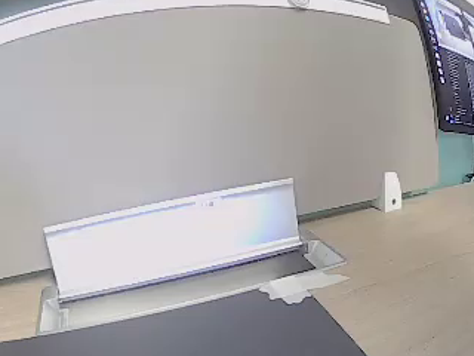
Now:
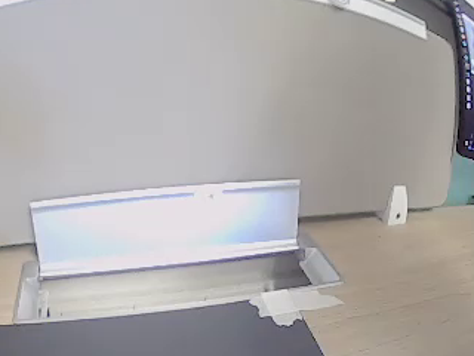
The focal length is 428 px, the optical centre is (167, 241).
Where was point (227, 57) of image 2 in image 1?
[206, 71]
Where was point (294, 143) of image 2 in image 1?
[280, 144]
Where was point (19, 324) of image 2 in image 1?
[42, 335]
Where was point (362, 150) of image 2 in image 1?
[346, 142]
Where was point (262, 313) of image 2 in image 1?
[272, 296]
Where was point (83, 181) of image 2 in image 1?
[91, 203]
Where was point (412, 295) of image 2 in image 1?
[416, 263]
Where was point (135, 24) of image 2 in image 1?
[120, 52]
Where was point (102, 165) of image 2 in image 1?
[107, 185]
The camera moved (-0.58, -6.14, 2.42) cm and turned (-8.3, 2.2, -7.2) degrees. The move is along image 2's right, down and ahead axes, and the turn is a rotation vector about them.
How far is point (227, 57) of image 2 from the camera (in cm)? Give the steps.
In image 1: (206, 71)
Lens distortion: too large to triangulate
Depth ≈ 40.1 cm
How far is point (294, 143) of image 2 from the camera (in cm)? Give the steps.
In image 1: (280, 144)
Lens distortion: too large to triangulate
Depth ≈ 46.5 cm
